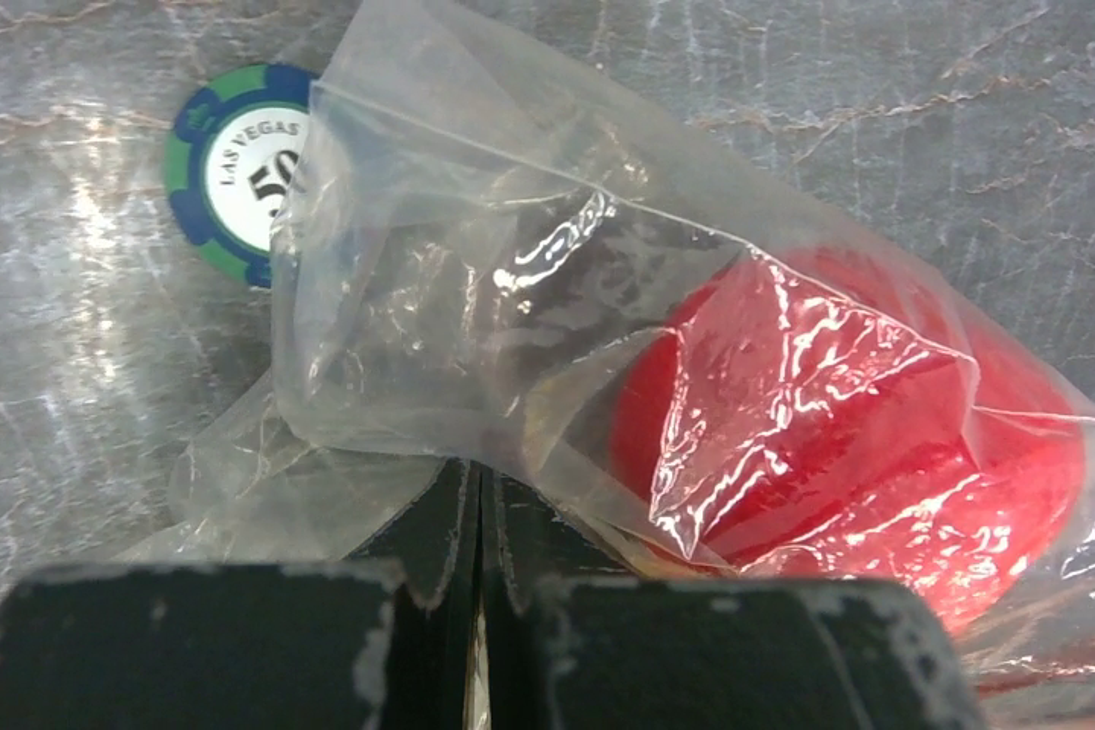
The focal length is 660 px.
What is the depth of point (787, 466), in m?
0.125
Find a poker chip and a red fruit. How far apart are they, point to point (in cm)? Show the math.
Poker chip: at (234, 169), depth ≈ 11.7 cm
Red fruit: at (856, 441), depth ≈ 12.4 cm
Offset in the image plane ≈ 12.5 cm
Depth offset = 12.4 - 11.7 = 0.7 cm
Distance = √(offset in the image plane² + depth offset²) = √(12.5² + 0.7²) = 12.5 cm
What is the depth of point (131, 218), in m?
0.116
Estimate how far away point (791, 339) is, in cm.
12.4
